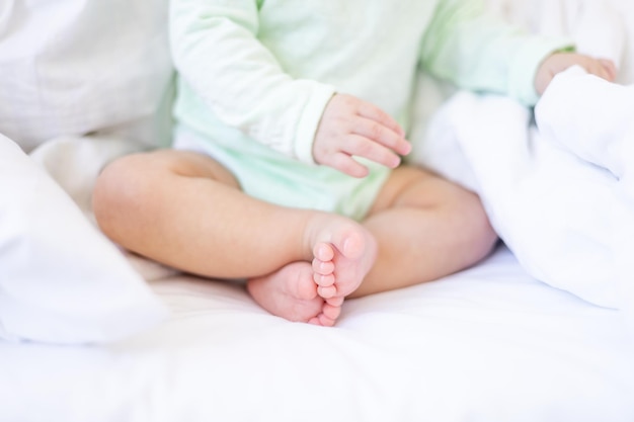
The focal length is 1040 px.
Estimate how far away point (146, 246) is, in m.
0.76
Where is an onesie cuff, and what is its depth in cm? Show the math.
Pixel: (311, 121)
Edge pixels: (299, 159), (323, 84)
Span in the image = sqrt((323 - 299)^2 + (159 - 84)^2) = 79 px
Physical span ≈ 5.7 cm
Distance = focal length * physical span / span in the image = 1040 * 5.7 / 79 = 75.0 cm
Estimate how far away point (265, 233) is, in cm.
74.1
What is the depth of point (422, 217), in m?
0.80
